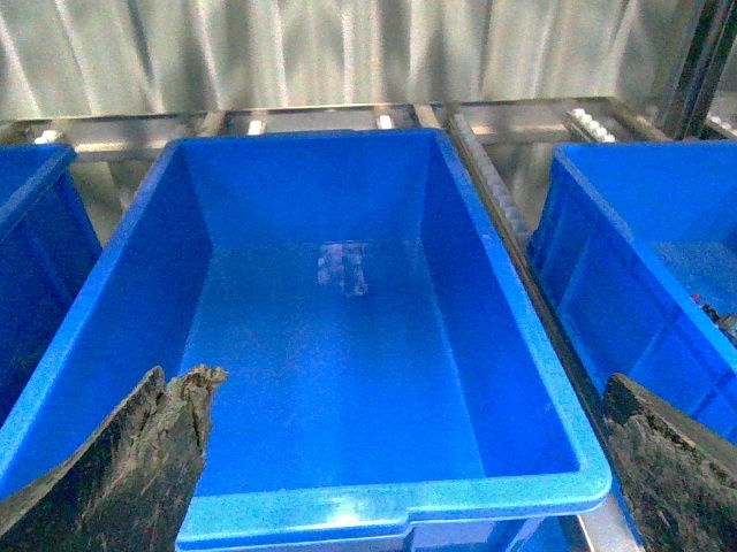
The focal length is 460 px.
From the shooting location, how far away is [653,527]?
85 millimetres

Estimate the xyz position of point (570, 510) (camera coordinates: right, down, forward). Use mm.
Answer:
(110, 124, 247)

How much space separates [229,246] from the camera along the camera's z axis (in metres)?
0.717

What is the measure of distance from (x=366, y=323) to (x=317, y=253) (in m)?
0.171

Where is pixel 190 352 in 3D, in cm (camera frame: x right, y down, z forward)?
(-21.6, 8.6, 55.5)

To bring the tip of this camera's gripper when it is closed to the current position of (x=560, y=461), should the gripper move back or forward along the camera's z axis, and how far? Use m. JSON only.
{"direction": "forward", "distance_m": 0.189}

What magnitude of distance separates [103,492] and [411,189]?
0.644 metres

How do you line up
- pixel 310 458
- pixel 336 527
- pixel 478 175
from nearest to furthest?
pixel 336 527
pixel 310 458
pixel 478 175

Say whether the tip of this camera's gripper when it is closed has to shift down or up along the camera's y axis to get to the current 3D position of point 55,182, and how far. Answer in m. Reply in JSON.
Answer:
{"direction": "up", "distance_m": 0.147}

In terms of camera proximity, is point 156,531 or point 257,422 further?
point 257,422

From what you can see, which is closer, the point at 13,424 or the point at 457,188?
the point at 13,424

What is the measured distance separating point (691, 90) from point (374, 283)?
770 mm

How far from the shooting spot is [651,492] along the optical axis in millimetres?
82

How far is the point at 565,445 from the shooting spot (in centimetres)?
28.1

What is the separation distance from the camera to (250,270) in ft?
2.226

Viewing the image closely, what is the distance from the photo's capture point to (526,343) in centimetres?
34.6

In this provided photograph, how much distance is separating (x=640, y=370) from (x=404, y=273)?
0.334 m

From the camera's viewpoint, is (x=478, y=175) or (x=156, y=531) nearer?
(x=156, y=531)

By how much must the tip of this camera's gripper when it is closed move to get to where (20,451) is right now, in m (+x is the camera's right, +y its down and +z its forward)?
(-0.213, 0.078, 0.167)

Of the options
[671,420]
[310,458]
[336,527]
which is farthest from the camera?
[310,458]

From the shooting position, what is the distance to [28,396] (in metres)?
0.293

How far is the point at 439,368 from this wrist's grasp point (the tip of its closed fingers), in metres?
0.444

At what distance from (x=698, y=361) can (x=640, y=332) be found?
6.5cm

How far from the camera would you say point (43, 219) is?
0.544 metres

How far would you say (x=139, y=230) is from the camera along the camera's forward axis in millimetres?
472

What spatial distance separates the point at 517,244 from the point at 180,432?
598 millimetres

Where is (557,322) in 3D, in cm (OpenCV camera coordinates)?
(20.3, 4.4, 49.1)
